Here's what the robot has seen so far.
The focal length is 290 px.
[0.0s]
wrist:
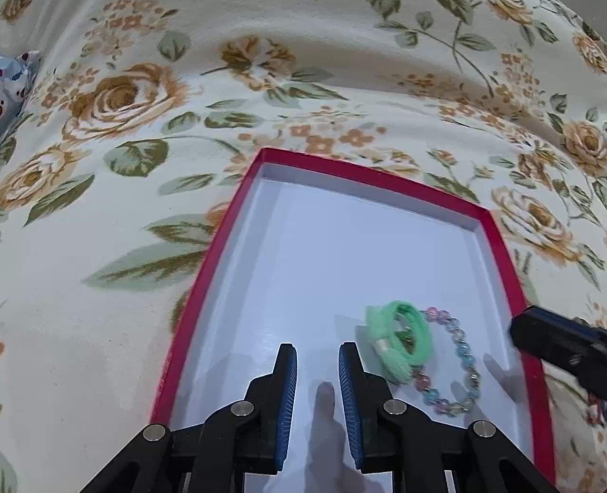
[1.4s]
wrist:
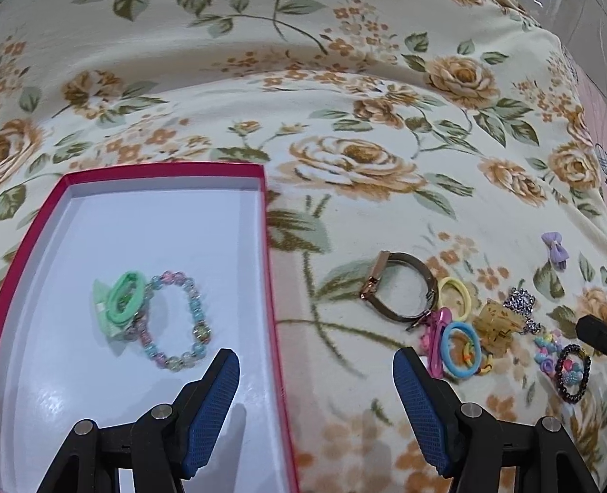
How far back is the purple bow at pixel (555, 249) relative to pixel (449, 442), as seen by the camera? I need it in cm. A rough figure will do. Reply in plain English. The depth gap between pixel (449, 442) and the farther purple bow at pixel (555, 249) is 19 centimetres.
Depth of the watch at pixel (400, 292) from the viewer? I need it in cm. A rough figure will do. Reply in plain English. Along the camera's viewing axis, the watch at pixel (400, 292) is 21 centimetres out.
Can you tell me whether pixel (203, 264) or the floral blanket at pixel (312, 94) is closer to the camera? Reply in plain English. The nearer to the camera, of pixel (203, 264) and the floral blanket at pixel (312, 94), is pixel (203, 264).
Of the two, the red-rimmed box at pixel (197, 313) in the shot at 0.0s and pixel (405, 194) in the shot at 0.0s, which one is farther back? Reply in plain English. Of the red-rimmed box at pixel (197, 313) in the shot at 0.0s and pixel (405, 194) in the shot at 0.0s, the more remote from the camera is pixel (405, 194) in the shot at 0.0s.
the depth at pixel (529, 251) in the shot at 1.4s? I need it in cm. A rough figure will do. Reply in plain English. Pixel (529, 251) in the shot at 1.4s is at a depth of 26 centimetres.
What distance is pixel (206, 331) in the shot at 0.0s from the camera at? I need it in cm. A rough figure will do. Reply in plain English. The camera sees pixel (206, 331) in the shot at 0.0s at a depth of 15 centimetres.
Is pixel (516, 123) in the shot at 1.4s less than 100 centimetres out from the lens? yes
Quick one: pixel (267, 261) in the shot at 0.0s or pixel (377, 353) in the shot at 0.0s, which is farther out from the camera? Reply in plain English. For pixel (377, 353) in the shot at 0.0s versus pixel (267, 261) in the shot at 0.0s, the deeper object is pixel (267, 261) in the shot at 0.0s.
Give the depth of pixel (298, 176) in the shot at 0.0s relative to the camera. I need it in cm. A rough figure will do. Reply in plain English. From where the picture was taken, pixel (298, 176) in the shot at 0.0s is about 24 centimetres away.
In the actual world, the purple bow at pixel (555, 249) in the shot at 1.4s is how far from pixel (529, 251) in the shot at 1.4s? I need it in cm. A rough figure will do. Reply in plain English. Going straight from the purple bow at pixel (555, 249) in the shot at 1.4s to pixel (529, 251) in the shot at 1.4s covers 4 centimetres.
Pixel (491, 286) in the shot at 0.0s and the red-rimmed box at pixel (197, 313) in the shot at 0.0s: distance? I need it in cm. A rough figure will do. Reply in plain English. The distance separating pixel (491, 286) in the shot at 0.0s and the red-rimmed box at pixel (197, 313) in the shot at 0.0s is roughly 22 centimetres.
